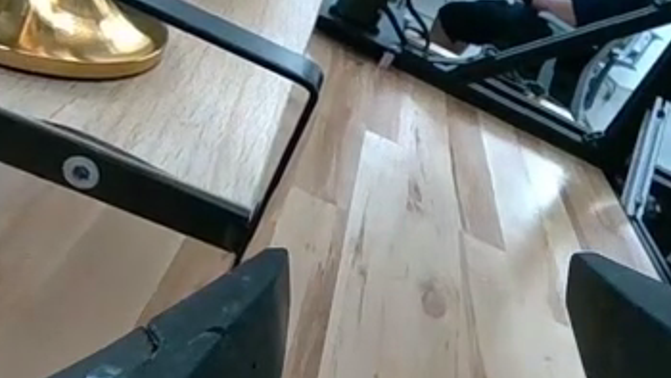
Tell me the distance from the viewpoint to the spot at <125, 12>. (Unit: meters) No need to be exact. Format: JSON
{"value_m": 0.16}
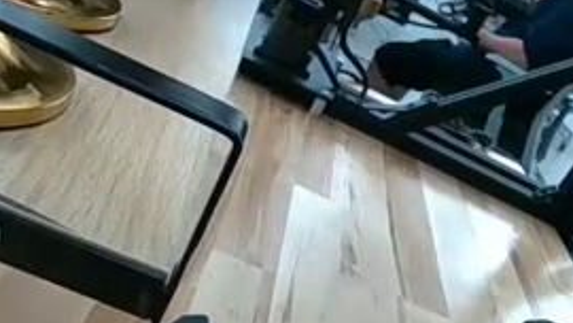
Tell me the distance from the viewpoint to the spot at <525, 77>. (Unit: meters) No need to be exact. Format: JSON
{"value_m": 0.76}
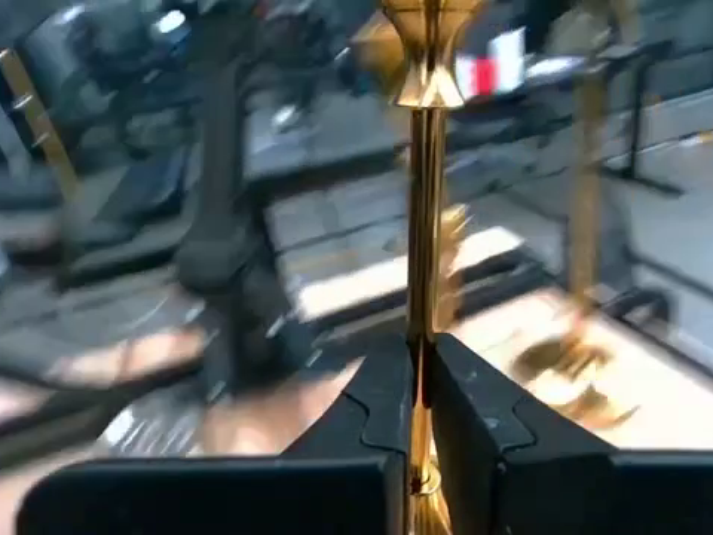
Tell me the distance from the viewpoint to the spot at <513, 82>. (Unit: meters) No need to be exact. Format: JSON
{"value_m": 2.42}
